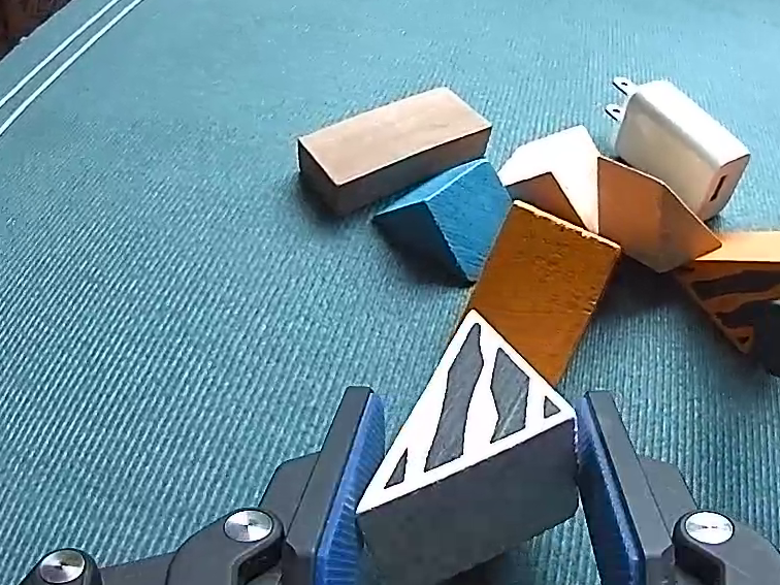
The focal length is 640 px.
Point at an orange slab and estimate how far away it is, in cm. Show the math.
Position in the image: (543, 290)
Opposite edges: (484, 267), (591, 318)
Size in the image = √((591 − 484)² + (318 − 267)²) = 119 px
Actual size ≈ 3.0 cm
Depth = focal length × actual size ÷ size in the image = 640 × 3.0 ÷ 119 = 16.1 cm
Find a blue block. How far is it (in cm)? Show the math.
Position in the image: (445, 218)
Opposite edges: (407, 255), (509, 197)
Size in the image = √((509 − 407)² + (255 − 197)²) = 117 px
Actual size ≈ 3.5 cm
Depth = focal length × actual size ÷ size in the image = 640 × 3.5 ÷ 117 = 19.1 cm
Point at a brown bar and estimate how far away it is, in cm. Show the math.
Position in the image: (393, 151)
Opposite edges: (303, 185), (473, 110)
Size in the image = √((473 − 303)² + (185 − 110)²) = 186 px
Actual size ≈ 6.2 cm
Depth = focal length × actual size ÷ size in the image = 640 × 6.2 ÷ 186 = 21.3 cm
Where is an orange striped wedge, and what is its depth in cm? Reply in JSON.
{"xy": [768, 280], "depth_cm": 15.7}
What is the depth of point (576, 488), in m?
0.11
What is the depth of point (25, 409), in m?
0.13
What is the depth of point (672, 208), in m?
0.17
